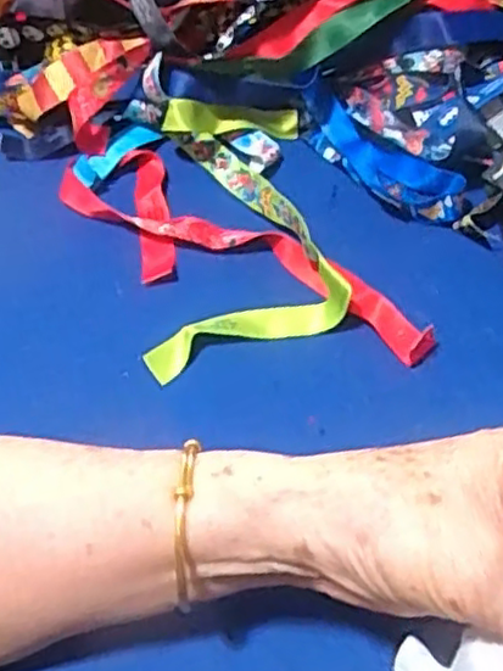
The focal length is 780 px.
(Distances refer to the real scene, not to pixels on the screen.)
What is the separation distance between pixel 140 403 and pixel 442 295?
183mm

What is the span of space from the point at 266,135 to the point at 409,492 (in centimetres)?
30.1

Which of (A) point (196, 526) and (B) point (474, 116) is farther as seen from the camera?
(B) point (474, 116)

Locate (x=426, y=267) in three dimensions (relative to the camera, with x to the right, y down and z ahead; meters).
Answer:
(0.104, -0.041, 0.460)

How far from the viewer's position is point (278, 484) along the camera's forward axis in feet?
0.959

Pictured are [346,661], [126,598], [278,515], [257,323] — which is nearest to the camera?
[278,515]

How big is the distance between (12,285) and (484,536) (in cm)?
30.7

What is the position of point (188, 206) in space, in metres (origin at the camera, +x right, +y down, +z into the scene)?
(-0.041, -0.083, 0.495)

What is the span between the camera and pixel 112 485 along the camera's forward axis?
31.0 cm

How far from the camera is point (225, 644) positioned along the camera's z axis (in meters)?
0.356

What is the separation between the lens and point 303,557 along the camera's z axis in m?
0.288

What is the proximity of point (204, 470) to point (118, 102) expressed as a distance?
0.935 ft

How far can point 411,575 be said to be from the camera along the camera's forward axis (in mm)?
263

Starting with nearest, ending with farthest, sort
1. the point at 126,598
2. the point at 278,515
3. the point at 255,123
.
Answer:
the point at 278,515
the point at 126,598
the point at 255,123

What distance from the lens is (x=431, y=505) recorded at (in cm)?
26.8

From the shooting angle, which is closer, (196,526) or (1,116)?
(196,526)

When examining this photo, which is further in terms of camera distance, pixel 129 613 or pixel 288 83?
pixel 288 83

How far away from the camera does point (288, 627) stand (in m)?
0.360

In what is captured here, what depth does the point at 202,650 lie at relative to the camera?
0.354m

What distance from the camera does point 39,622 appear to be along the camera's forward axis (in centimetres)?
32.2

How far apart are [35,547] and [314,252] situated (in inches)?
8.08

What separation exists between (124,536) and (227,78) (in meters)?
0.289

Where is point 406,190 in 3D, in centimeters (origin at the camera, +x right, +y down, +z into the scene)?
(9.7, -9.1, 48.0)
